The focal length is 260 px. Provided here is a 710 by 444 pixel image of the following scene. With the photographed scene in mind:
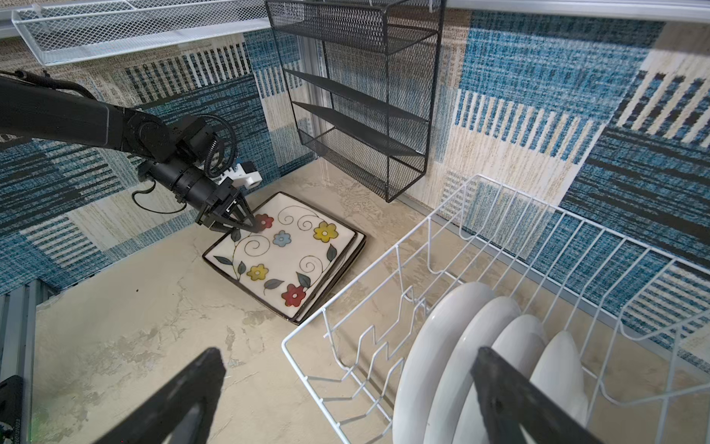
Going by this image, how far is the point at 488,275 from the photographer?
496 millimetres

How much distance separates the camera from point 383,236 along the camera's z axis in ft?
1.904

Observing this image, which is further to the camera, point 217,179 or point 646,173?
point 217,179

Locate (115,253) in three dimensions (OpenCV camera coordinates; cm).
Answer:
(-58.2, 7.2, 60.9)

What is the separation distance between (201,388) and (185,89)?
2.172 feet

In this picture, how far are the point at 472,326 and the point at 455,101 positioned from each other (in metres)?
0.399

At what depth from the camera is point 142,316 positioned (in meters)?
0.464

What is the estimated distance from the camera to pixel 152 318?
0.460 metres

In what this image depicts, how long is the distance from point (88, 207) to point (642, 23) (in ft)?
3.074

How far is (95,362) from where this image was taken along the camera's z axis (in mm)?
411

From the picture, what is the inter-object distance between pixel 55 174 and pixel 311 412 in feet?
2.059

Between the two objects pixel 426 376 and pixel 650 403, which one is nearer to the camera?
pixel 426 376

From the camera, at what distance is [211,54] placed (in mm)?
562

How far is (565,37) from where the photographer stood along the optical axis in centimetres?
33.6

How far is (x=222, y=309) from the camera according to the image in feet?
1.533

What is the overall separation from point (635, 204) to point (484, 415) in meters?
0.446

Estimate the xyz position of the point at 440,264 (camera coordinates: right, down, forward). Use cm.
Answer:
(16.9, 7.9, 52.0)

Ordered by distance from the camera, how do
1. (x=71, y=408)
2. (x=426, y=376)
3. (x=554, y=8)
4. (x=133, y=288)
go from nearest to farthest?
(x=426, y=376)
(x=554, y=8)
(x=71, y=408)
(x=133, y=288)

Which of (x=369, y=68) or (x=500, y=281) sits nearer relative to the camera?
(x=500, y=281)

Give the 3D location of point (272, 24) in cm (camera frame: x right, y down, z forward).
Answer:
(-17.1, -37.9, 52.3)

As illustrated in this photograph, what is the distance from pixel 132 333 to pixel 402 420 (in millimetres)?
484

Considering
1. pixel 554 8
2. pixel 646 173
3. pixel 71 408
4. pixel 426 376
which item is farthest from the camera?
pixel 71 408

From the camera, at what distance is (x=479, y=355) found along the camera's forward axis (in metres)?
0.096
